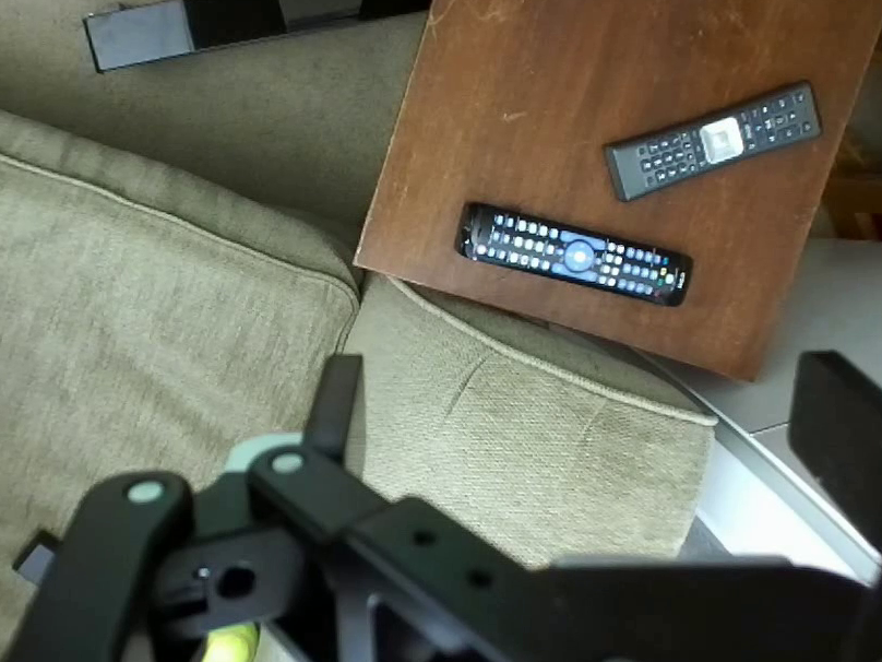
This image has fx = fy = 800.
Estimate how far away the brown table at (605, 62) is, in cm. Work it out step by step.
True size ≈ 39.6 cm
Edge pixels: (430, 9), (842, 135)
Apparent size = √((842 − 430)² + (135 − 9)²) = 431 px
Depth = focal length × true size ÷ apparent size = 800 × 39.6 ÷ 431 = 73.5 cm
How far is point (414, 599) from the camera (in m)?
0.083
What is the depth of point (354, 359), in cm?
15.4
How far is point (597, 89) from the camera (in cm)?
69.9
